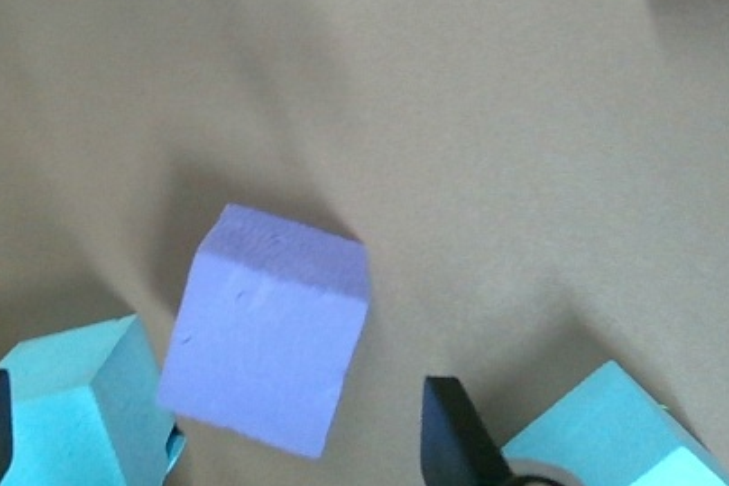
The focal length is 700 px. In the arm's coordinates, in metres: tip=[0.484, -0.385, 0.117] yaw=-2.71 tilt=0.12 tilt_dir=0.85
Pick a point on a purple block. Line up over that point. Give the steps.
Purple block: pixel (266, 329)
Spot straight below the gripper: (252, 310)
Gap right in the picture ≈ 0.005 m
Gap up in the picture ≈ -0.007 m
Picture right, in the arm's axes = (cos(yaw), sin(yaw)) = (cos(-2.71), sin(-2.71)) = (-0.908, -0.418)
Picture up, in the arm's axes = (-sin(yaw), cos(yaw)) = (0.418, -0.908)
Move = gap right · picture right + gap up · picture up = 0.005 · (-0.908, -0.418) + (-0.007) · (0.418, -0.908) = (-0.007, 0.004) m
Target = tip + move = (0.484, -0.385) + (-0.007, 0.004) = (0.477, -0.381) m
Length of the move = √((-0.007)² + 0.004²) = 0.008 m
Already lined up (within 0.02 m)? 0.008 < 0.02, so yes
